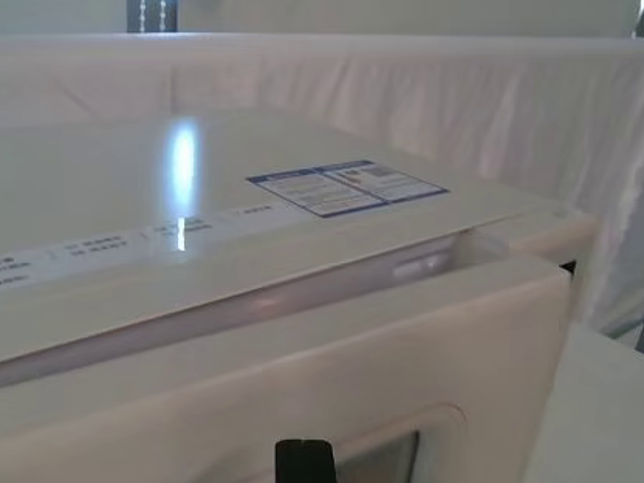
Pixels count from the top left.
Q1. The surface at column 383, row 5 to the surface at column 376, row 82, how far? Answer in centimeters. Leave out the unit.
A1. 35.7

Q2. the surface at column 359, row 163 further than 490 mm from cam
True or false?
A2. False

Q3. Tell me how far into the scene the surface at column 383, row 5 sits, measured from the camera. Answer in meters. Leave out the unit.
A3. 0.976

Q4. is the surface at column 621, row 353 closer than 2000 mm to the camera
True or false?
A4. True

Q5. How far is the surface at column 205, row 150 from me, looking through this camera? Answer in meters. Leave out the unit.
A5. 0.389

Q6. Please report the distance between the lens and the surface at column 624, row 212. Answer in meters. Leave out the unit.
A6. 1.241

